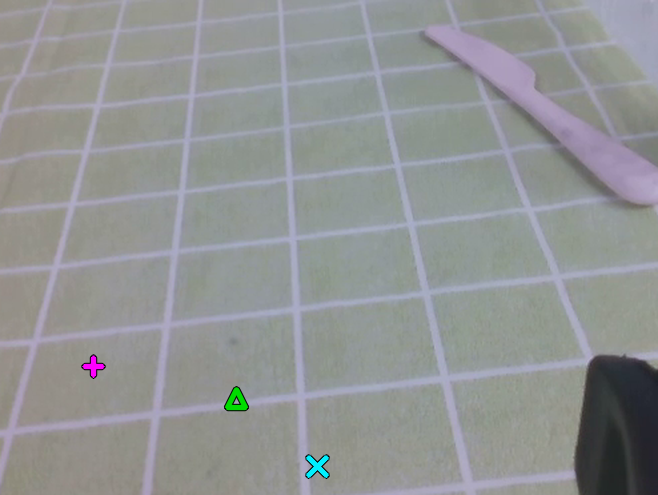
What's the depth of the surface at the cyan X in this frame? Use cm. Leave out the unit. 26.1
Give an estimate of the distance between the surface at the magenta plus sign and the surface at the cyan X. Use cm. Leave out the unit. 9.9
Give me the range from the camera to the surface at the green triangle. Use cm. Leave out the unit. 28.6
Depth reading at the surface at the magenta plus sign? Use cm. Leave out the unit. 30.7
